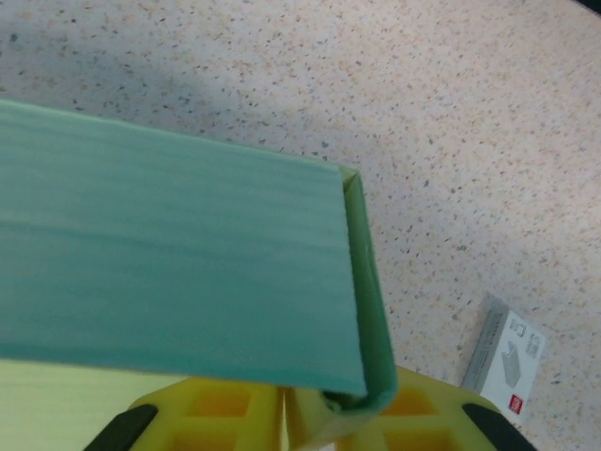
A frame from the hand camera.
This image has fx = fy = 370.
From the viewpoint of this photo, the small white printed carton at pixel (507,362) is 204 mm away.
In camera coordinates, the spot at (536,112) has a depth of 289 mm.
From where the picture was taken, the spot at (405,392) is about 71 mm away.
Along the camera's viewing axis, the spot at (18,294) is 47 mm out.
In camera coordinates, the spot at (464,212) has a depth of 242 mm.
